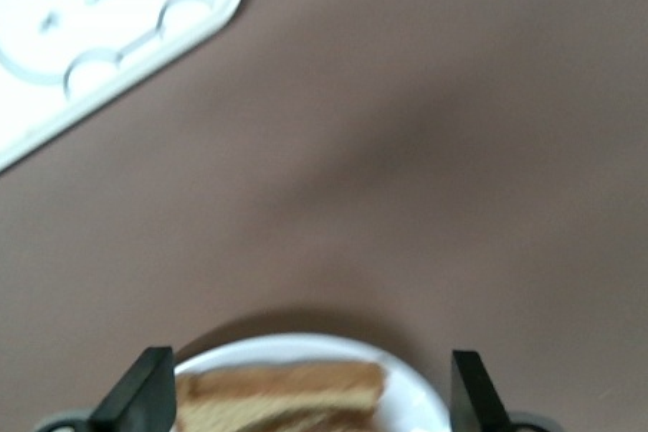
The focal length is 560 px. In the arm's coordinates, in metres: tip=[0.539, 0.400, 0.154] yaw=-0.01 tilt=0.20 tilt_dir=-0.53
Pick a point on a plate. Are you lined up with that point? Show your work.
Plate: pixel (412, 414)
Where the gripper would land: (283, 215)
Gap right in the image ~ 0.071 m
Gap up in the image ~ -0.122 m
Image right, in the arm's axes = (cos(yaw), sin(yaw)) = (cos(-0.01), sin(-0.01)) = (1.000, -0.010)
Image up, in the arm's axes = (-sin(yaw), cos(yaw)) = (0.010, 1.000)
Move = gap right * image right + gap up * image up = 0.071 * (1.000, -0.010) + (-0.122) * (0.010, 1.000) = (0.070, -0.123) m
Target = tip + move = (0.539, 0.400) + (0.070, -0.123) = (0.609, 0.277) m
Length of the move = sqrt(0.070**2 + (-0.123)**2) = 0.142 m
Lined up (within 0.02 m)? 0.142 >= 0.02, so no
